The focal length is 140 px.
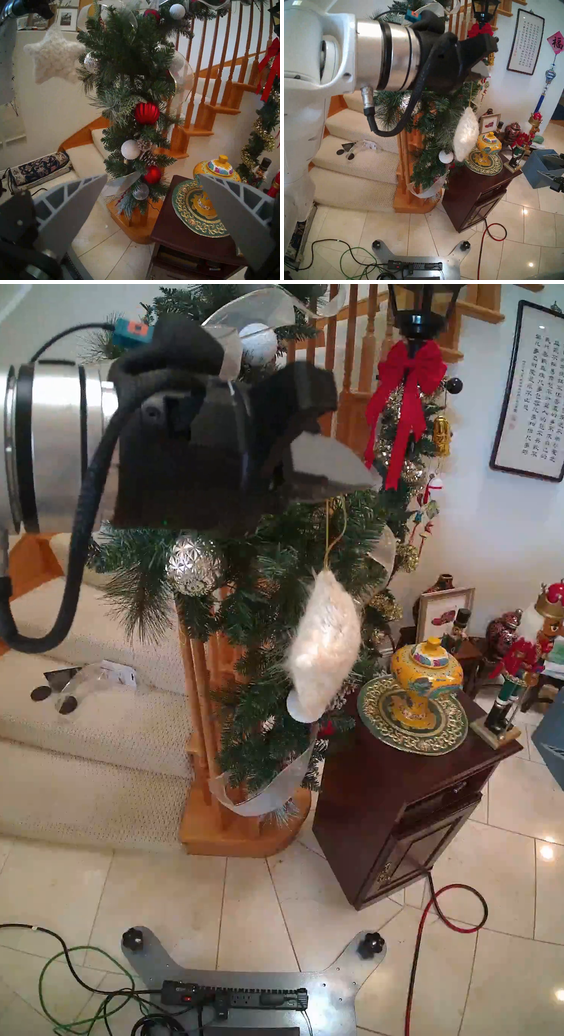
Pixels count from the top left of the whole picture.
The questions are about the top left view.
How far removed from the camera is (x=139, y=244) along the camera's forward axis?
0.93 metres

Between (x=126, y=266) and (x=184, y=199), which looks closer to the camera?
(x=184, y=199)

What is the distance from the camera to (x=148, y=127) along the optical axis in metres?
0.40

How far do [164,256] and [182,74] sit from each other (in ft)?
1.96

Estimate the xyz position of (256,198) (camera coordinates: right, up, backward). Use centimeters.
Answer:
(6.2, -3.2, -6.0)

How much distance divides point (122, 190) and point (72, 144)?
4.868ft

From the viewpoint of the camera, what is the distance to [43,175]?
1.39 meters

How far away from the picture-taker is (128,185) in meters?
0.54

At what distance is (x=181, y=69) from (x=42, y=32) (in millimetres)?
1573

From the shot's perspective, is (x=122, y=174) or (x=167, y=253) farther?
(x=122, y=174)

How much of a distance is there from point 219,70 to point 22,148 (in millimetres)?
2001

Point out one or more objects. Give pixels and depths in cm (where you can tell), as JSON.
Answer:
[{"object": "silver ball", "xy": [91, 62], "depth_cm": 41.6}, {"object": "star", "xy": [53, 56]}]

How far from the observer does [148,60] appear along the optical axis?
14.73 inches

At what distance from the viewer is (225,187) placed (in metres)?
0.07

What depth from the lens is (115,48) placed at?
0.36 meters

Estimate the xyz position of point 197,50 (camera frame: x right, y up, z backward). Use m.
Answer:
(0.371, 0.601, -0.819)

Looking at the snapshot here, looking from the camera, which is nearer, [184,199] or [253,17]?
[184,199]

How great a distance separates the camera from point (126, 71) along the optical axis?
1.260ft
